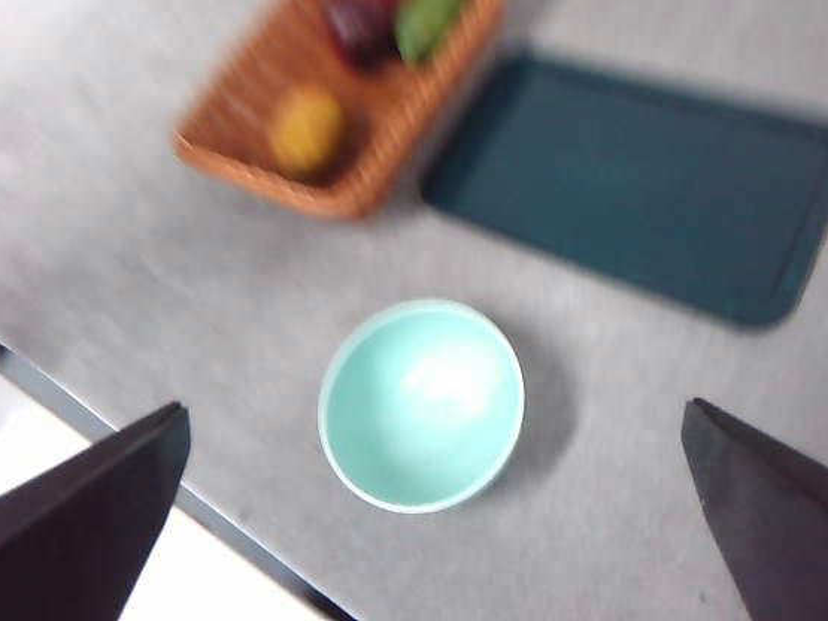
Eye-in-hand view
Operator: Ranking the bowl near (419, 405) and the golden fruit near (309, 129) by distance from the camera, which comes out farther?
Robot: I think the golden fruit.
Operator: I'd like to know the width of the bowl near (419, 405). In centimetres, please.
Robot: Best guess: 12.1 cm.
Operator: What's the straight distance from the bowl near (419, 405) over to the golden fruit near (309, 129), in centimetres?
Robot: They're about 22.5 cm apart.
